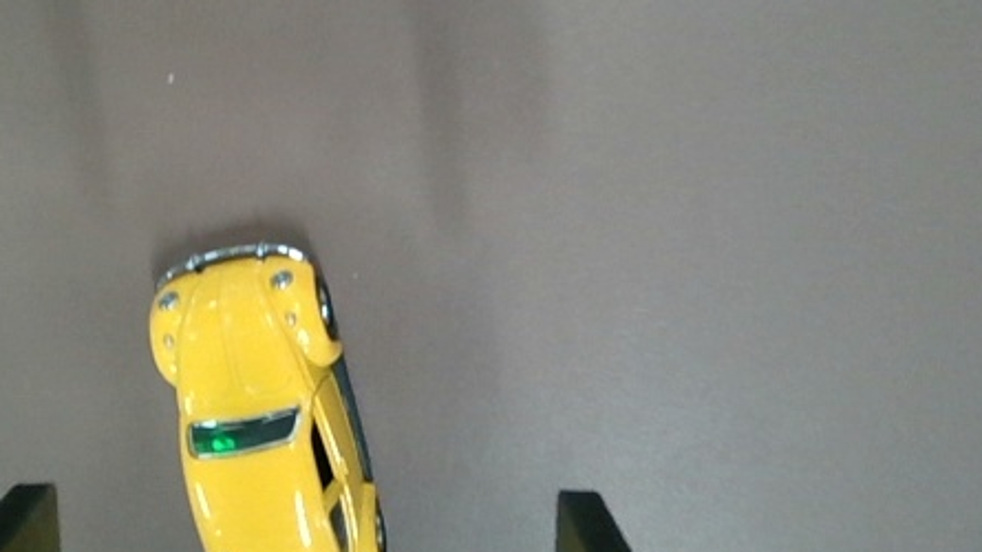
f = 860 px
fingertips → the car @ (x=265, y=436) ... 5 centimeters
